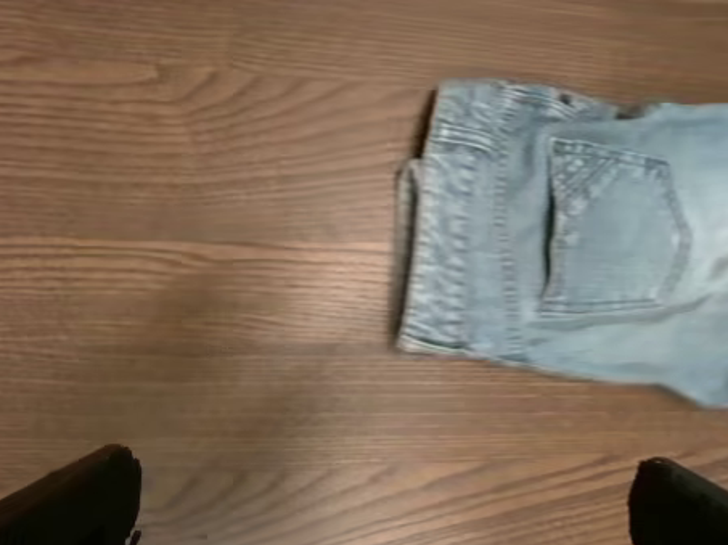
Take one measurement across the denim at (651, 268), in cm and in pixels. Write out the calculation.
Physical size ~ 22.2 cm
Edge pixels: (643, 383), (664, 105)
Size in pixels = sqrt((664 - 643)**2 + (383 - 105)**2) = 279 px
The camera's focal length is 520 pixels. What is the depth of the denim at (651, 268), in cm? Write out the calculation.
Depth = focal length * physical size / size in pixels = 520 * 22.2 / 279 = 41.4 cm
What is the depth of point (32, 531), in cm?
6.8
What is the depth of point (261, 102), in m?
0.37
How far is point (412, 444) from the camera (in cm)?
39.0
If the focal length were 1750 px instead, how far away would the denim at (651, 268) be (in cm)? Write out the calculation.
Depth = focal length * physical size / size in pixels = 1750 * 22.2 / 279 = 139.2 cm
